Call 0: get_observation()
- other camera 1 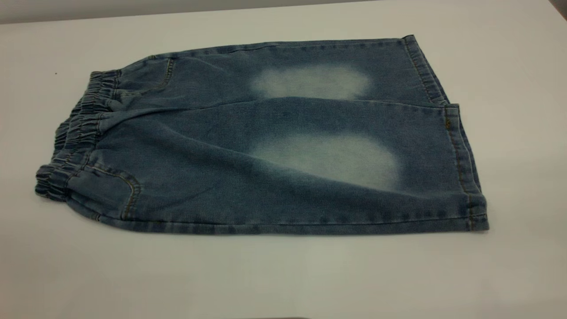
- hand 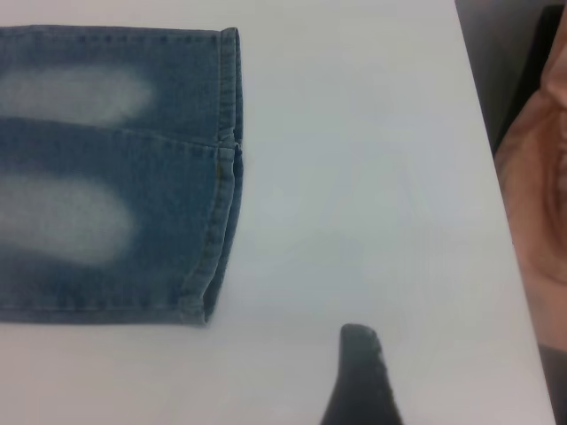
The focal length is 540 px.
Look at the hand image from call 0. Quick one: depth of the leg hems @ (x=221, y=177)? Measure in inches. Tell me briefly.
19.6 inches from the camera.
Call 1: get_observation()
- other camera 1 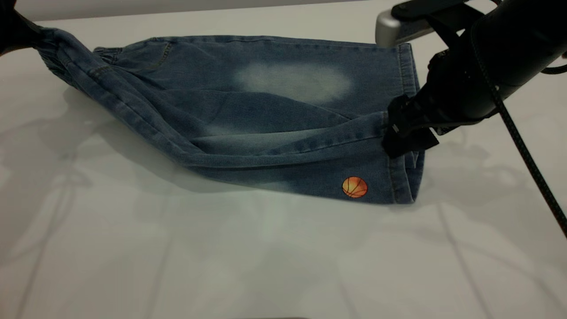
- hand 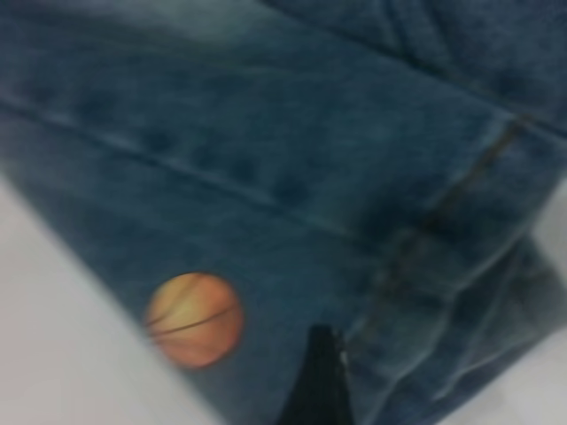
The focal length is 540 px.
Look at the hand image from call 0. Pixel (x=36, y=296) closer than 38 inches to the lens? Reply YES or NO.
YES
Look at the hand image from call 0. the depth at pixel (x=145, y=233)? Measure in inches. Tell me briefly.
About 18.3 inches.
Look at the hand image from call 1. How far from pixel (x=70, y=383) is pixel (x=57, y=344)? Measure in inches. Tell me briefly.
approx 0.6 inches
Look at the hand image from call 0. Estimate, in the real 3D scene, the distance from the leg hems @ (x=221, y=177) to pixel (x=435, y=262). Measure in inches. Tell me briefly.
About 8.1 inches, straight-line.
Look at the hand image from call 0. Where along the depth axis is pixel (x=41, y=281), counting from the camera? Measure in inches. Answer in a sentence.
It's about 17.5 inches away.
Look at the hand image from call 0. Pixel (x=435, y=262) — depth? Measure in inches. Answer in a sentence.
It's roughly 18.1 inches from the lens.
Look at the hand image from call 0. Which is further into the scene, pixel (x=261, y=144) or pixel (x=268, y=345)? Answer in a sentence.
I think pixel (x=261, y=144).
